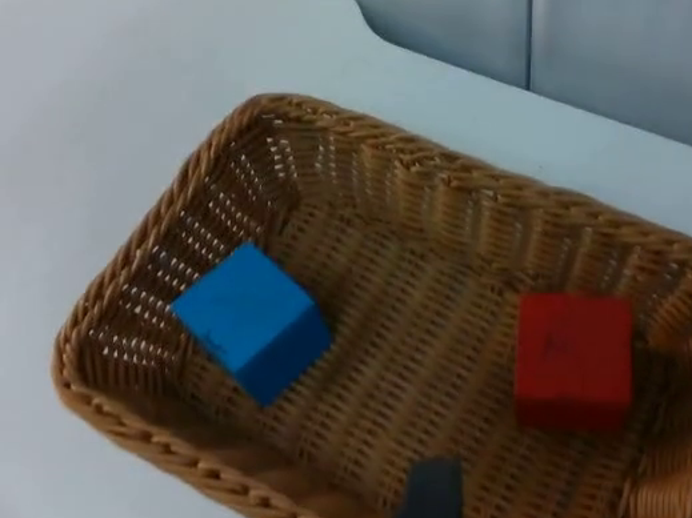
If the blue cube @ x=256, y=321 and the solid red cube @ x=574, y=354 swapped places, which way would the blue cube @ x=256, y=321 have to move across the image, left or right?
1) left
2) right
2) right
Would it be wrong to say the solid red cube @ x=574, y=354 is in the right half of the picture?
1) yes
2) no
2) no
